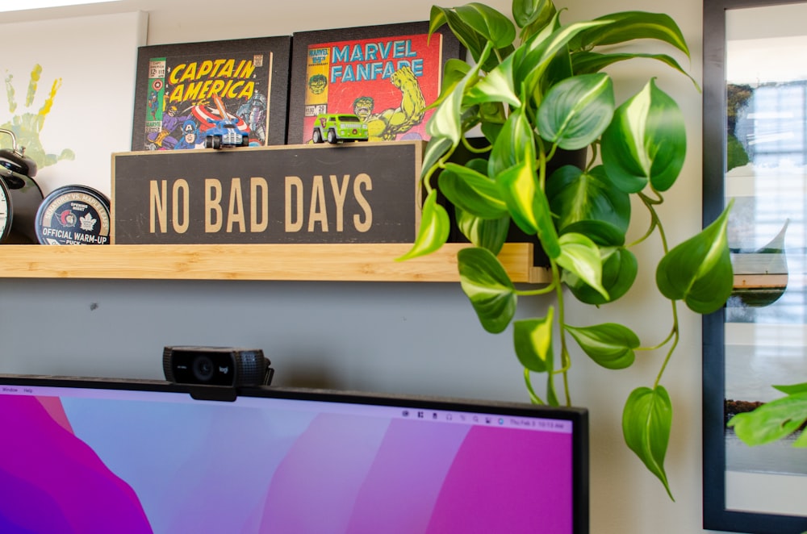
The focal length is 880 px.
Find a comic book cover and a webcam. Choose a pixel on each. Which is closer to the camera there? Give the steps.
Comic book cover: at (374, 83), depth ≈ 88.2 cm
Webcam: at (216, 366), depth ≈ 77.8 cm
Depths: 77.8 < 88.2
Answer: webcam
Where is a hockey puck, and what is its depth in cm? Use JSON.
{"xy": [73, 217], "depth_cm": 90.1}
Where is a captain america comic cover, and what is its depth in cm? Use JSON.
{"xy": [211, 93], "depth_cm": 92.3}
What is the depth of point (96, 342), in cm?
97.3
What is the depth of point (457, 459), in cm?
72.6
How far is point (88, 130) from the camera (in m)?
0.96
